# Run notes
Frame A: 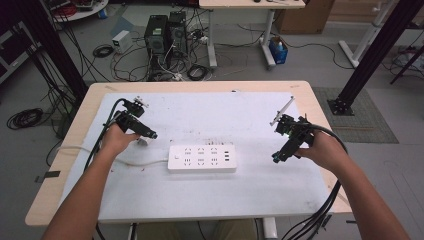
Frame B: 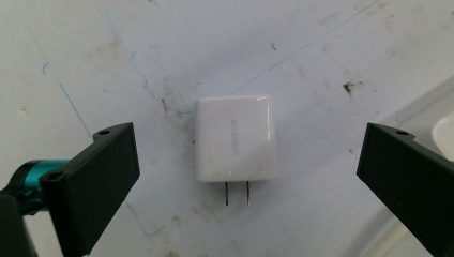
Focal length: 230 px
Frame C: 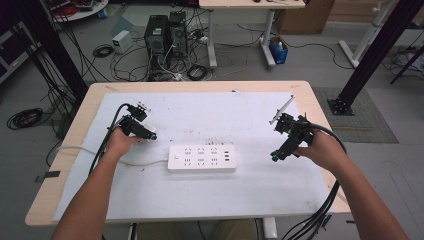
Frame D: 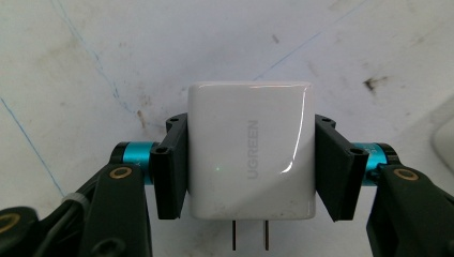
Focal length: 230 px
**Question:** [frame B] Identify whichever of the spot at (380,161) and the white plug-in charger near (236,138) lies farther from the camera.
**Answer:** white plug-in charger near (236,138)

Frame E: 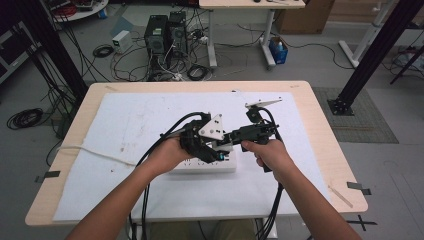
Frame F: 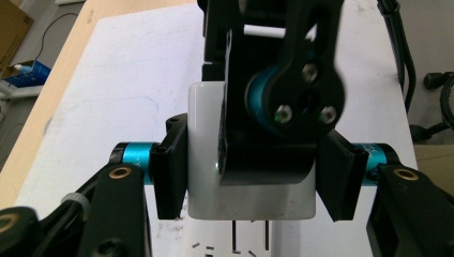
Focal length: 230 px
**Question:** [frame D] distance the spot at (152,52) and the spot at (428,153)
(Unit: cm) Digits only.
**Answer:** 16.0

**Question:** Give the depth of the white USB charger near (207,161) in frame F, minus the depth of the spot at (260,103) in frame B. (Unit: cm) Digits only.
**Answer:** -5.3

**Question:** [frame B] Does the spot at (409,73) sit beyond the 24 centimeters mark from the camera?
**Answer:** no

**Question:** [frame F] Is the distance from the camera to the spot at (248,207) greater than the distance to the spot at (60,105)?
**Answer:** no

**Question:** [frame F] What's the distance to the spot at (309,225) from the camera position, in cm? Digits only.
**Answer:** 22.6

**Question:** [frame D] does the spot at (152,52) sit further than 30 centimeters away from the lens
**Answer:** no

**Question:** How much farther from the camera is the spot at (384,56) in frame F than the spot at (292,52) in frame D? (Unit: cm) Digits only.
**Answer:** 14.6

